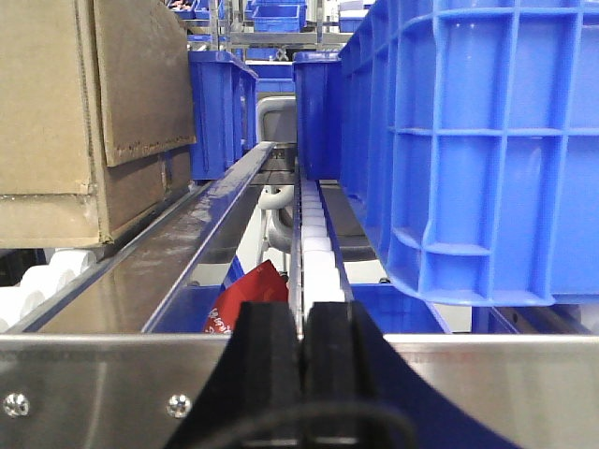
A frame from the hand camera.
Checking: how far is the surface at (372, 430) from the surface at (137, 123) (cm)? My estimate is 36.1 cm.
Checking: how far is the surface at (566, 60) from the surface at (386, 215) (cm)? My estimate is 13.0 cm.
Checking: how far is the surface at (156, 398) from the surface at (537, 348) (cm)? My estimate is 14.8 cm.
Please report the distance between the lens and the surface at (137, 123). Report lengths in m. Depth: 0.384 m.
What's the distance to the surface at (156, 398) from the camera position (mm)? About 180 mm.
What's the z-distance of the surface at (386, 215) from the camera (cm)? Looks like 29.3 cm.
